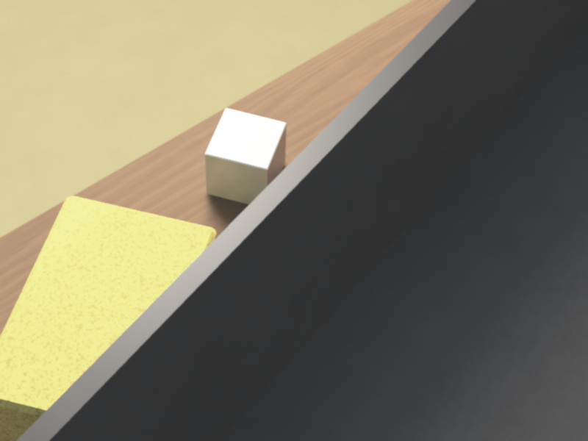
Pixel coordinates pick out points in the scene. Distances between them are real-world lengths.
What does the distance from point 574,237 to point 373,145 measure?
0.452 ft

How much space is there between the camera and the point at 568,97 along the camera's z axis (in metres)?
0.637

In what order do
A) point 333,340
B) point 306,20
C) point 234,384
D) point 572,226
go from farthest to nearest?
point 306,20 → point 572,226 → point 333,340 → point 234,384

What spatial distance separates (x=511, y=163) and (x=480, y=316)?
0.290 ft

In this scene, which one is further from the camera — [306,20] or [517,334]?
[306,20]

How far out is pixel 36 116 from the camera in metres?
1.430

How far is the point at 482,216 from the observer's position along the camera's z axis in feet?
1.938

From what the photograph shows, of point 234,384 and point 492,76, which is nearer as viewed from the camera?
point 234,384

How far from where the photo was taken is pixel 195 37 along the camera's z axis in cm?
151.0

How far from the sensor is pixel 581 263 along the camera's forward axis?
0.576 meters

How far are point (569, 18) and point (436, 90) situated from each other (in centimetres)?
14.5

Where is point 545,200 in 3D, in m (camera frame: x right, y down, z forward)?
(0.115, -0.009, 0.597)

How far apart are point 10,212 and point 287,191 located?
94.8cm

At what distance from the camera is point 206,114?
4.719 feet

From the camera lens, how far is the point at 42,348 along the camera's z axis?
0.498m

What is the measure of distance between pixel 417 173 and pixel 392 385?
91 millimetres

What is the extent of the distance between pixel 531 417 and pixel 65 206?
0.209 metres

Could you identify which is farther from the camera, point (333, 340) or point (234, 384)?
point (333, 340)

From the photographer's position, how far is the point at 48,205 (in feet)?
4.446

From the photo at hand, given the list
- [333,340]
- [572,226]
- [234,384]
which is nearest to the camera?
[234,384]

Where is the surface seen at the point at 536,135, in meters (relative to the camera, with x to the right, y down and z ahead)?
(0.116, -0.040, 0.621)

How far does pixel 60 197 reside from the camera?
4.469 ft

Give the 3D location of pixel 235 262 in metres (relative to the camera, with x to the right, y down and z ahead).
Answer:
(-0.020, 0.014, 0.438)
